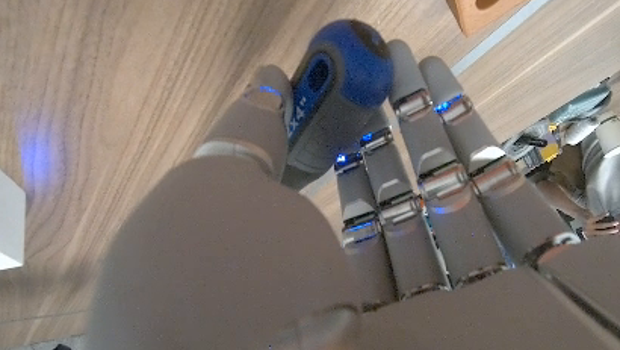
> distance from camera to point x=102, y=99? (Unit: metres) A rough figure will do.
0.27 m.
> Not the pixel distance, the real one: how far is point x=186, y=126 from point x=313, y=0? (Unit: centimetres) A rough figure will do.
15 cm.
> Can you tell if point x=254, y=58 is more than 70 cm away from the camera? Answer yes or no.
No.
